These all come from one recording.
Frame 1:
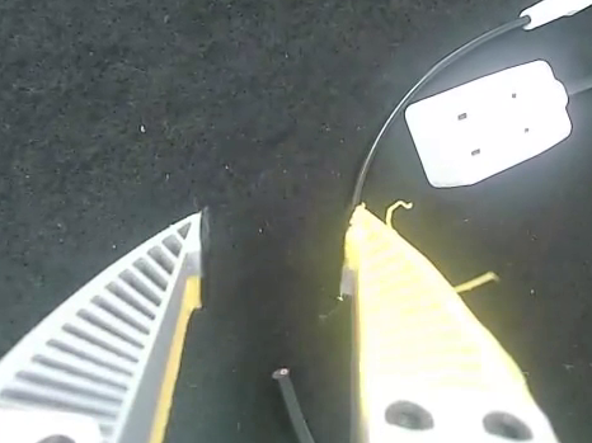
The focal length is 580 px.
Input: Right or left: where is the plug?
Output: Right.
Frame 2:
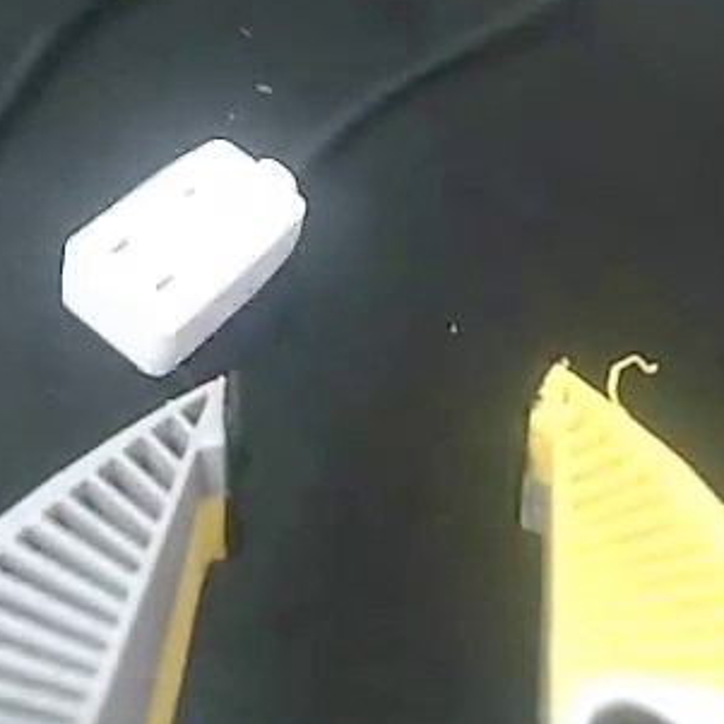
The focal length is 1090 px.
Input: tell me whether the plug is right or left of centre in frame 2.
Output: Left.
